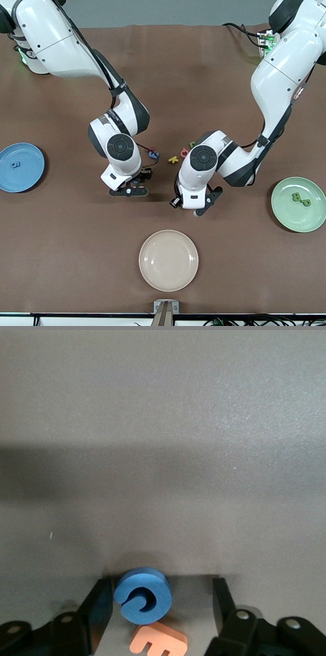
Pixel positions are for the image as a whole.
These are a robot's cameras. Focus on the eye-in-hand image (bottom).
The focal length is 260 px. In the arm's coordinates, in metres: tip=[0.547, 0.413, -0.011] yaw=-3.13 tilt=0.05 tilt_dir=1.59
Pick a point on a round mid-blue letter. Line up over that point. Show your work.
Round mid-blue letter: pixel (142, 594)
Spot straight below the gripper: (161, 589)
Error right in the image ≈ -0.010 m
Error up in the image ≈ 0.005 m
Image right, in the arm's axes = (cos(yaw), sin(yaw)) = (cos(-3.13), sin(-3.13)) = (-1.000, -0.012)
Image up, in the arm's axes = (-sin(yaw), cos(yaw)) = (0.012, -1.000)
Move = error right × image right + error up × image up = -0.010 × (-1.000, -0.012) + 0.005 × (0.012, -1.000) = (0.010, -0.005) m
Target = tip + move = (0.547, 0.413) + (0.010, -0.005) = (0.557, 0.408) m
Length of the move = √(0.010² + (-0.005)²) = 0.011 m
Already lined up (within 0.02 m)? 0.011 < 0.02, so yes
